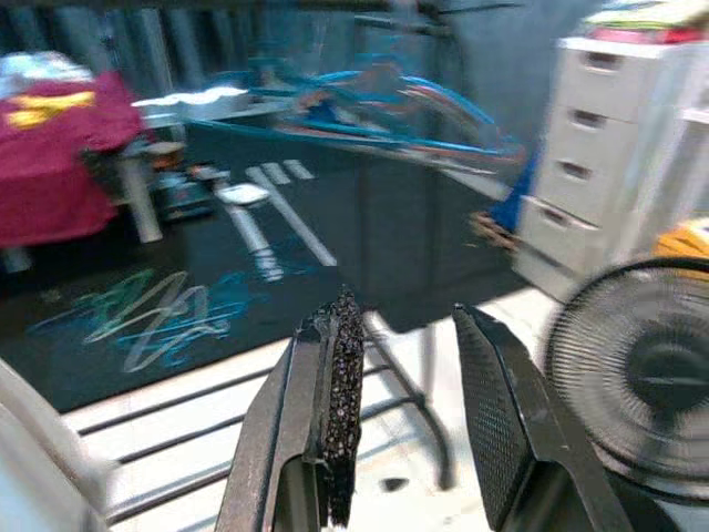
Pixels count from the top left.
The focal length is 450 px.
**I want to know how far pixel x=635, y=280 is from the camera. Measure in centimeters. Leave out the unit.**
61.6

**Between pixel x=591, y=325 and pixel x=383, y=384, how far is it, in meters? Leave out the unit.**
0.579

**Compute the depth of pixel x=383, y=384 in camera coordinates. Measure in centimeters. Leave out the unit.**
111.9

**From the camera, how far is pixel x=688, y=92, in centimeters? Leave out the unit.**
107.8

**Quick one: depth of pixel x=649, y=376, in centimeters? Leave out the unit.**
60.5

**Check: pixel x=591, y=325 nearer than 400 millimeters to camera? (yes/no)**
No.

